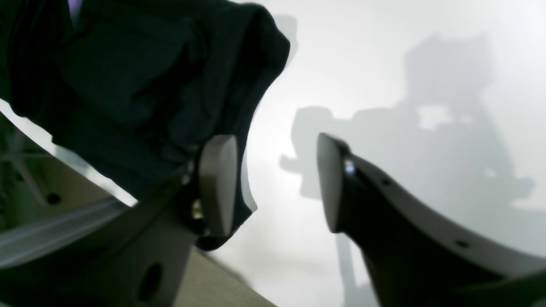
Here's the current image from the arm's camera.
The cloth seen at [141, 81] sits 224 millimeters from the camera.
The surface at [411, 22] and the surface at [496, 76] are 72 millimeters apart.
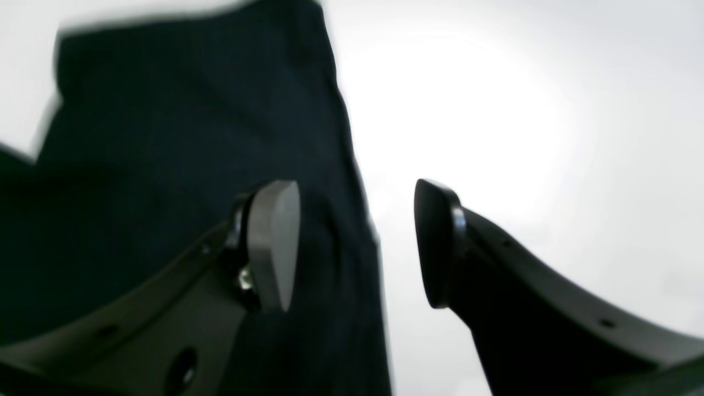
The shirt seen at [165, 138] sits 202 millimeters from the camera.
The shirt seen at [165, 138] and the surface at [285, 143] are 79 millimeters apart.
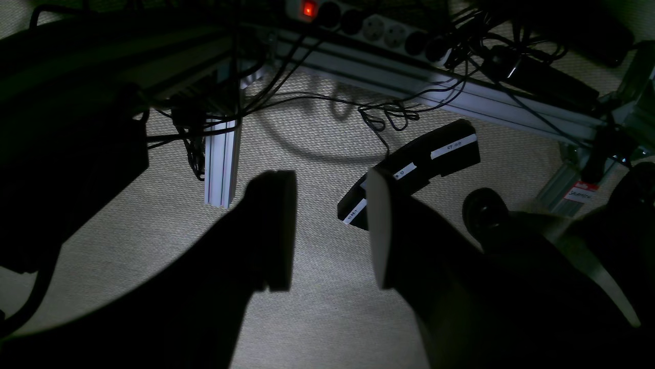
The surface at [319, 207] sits 730 millimeters from the camera.
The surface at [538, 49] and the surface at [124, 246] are 1080 millimeters apart.
